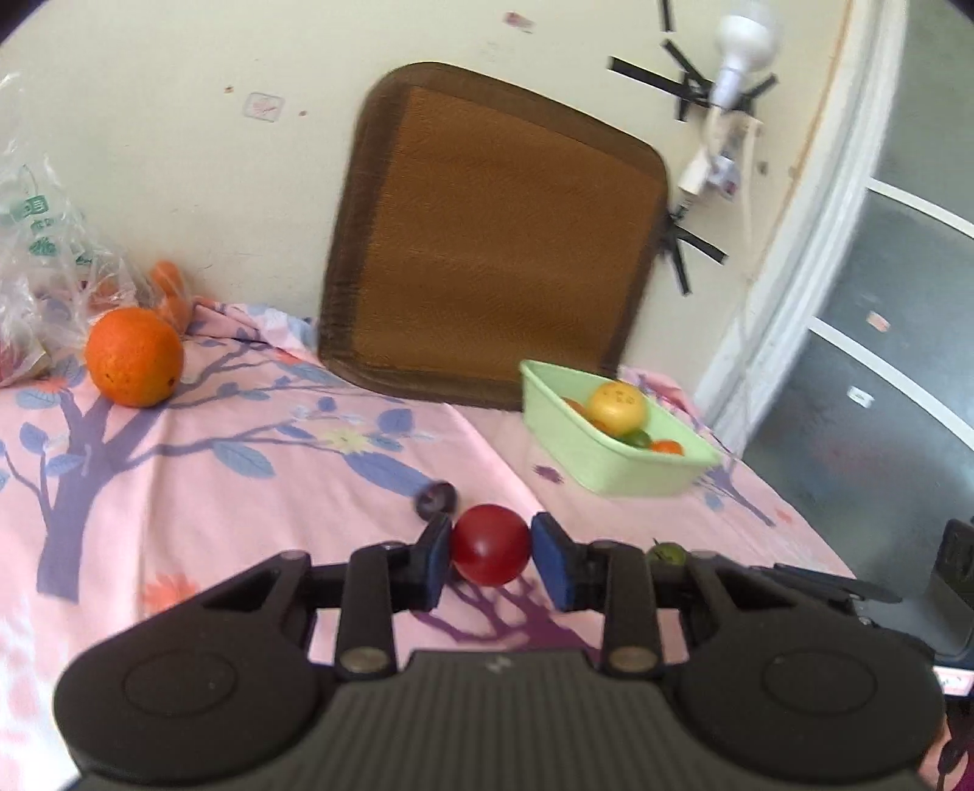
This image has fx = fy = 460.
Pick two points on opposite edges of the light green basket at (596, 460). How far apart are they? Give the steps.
True size: about 18.0 cm
Edge pixels: (523, 401), (696, 478)
Size in pixels = sqrt((696 - 523)^2 + (478 - 401)^2) = 189 px
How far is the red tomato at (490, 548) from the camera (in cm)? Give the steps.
True size: about 2.7 cm
Edge pixels: (490, 504), (490, 586)
Size in pixels = 586 - 504 = 82 px
Distance = focal length * true size / size in pixels = 460 * 2.7 / 82 = 15.1 cm
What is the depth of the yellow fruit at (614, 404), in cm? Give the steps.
True size: about 6.5 cm
Edge pixels: (596, 390), (643, 428)
Size in pixels = sqrt((643 - 596)^2 + (428 - 390)^2) = 60 px
Distance = focal length * true size / size in pixels = 460 * 6.5 / 60 = 49.8 cm
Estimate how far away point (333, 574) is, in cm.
9.5
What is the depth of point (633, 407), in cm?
45.6
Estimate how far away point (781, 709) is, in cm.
4.2
